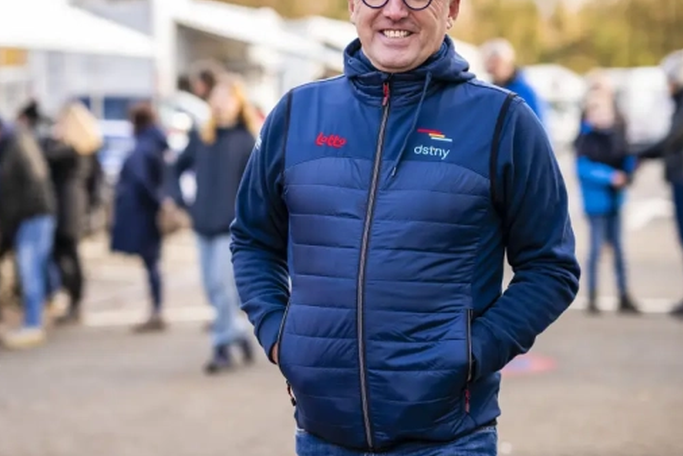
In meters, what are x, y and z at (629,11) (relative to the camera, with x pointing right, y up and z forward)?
(15.55, 11.69, 70.93)

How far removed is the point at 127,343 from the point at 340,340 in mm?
7843

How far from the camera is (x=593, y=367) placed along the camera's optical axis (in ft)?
29.1

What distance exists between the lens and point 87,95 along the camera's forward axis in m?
26.7

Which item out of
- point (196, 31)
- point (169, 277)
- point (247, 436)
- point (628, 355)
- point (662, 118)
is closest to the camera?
point (247, 436)

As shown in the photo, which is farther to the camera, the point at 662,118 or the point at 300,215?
the point at 662,118

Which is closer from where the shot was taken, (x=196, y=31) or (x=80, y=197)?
(x=80, y=197)

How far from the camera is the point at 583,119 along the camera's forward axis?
1156 centimetres

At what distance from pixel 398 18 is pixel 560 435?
441 cm

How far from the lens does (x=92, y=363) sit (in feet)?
31.6

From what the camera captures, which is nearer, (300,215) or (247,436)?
(300,215)

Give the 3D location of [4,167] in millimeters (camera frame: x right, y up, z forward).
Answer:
(-2726, 486, 10675)

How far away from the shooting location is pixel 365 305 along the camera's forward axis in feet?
9.51

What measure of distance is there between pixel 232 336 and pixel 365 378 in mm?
6306

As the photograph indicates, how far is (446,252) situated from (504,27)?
76.0 m

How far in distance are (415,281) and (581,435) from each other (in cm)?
434

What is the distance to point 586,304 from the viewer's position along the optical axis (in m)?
11.7

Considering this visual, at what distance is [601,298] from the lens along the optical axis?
40.2ft

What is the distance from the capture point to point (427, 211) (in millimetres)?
2885

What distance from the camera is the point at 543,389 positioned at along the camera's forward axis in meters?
8.21

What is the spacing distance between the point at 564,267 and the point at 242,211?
796mm

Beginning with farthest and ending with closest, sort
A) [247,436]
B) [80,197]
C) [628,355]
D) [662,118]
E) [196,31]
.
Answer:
[662,118] → [196,31] → [80,197] → [628,355] → [247,436]

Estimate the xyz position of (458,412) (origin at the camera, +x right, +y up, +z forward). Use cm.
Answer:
(26, -41, 295)
